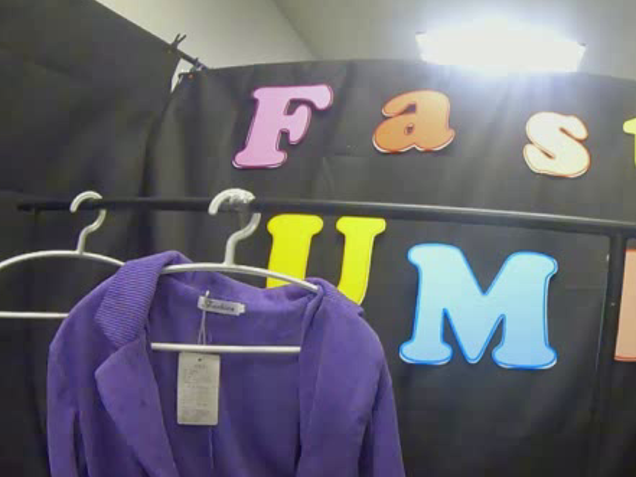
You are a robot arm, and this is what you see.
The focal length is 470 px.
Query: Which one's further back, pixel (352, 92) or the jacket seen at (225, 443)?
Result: pixel (352, 92)
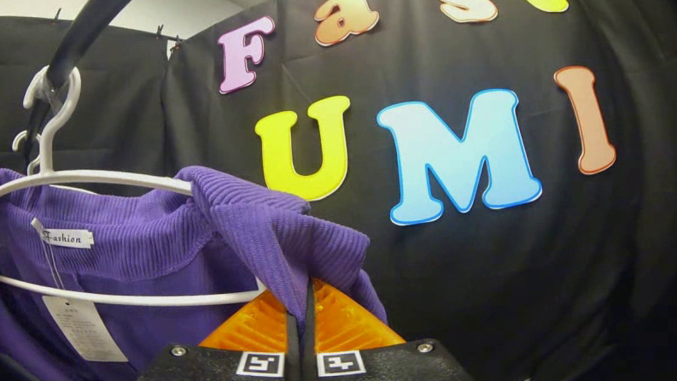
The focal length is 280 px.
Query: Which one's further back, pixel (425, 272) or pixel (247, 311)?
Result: pixel (425, 272)
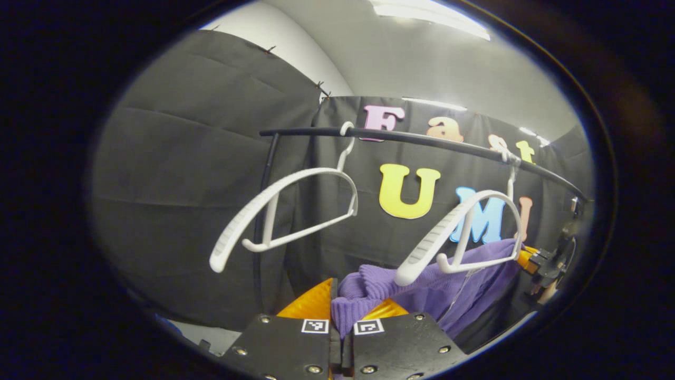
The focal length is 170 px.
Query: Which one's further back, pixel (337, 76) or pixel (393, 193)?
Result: pixel (337, 76)
